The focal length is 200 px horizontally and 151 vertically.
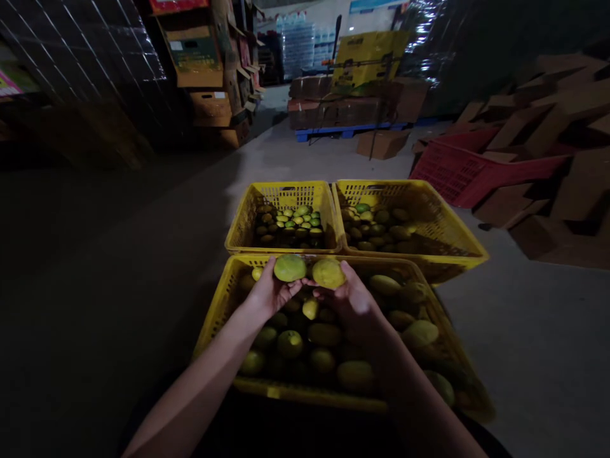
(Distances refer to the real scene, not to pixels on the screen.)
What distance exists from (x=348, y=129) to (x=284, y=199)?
139.4 cm

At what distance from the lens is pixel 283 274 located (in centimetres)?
33.8

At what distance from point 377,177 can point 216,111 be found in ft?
4.682

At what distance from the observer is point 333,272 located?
1.121 feet

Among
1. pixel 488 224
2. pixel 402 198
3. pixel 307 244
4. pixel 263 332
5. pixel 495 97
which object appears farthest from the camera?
pixel 495 97

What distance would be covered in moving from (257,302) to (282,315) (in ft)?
0.878

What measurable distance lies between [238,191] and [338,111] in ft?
4.359

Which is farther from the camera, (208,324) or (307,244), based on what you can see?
(307,244)

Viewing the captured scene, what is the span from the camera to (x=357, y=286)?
1.074 feet

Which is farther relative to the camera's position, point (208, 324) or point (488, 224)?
point (488, 224)

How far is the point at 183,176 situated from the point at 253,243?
111.7cm

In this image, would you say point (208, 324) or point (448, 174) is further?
point (448, 174)

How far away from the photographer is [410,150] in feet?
5.805

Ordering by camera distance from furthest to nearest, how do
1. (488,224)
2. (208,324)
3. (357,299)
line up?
(488,224) > (208,324) > (357,299)

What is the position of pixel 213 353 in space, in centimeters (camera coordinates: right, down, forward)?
(-11.9, 21.3, 24.7)

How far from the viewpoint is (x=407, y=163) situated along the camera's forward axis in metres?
1.648

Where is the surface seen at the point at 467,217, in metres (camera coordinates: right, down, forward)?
(0.778, -0.079, 1.184)

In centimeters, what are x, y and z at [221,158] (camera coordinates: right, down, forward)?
(-75.6, -83.9, 166.3)

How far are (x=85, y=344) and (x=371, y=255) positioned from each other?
109.4 centimetres

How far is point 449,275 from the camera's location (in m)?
0.703

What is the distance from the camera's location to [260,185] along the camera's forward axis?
878mm

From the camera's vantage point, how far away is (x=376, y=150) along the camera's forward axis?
1.641m

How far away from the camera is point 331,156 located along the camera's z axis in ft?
5.472
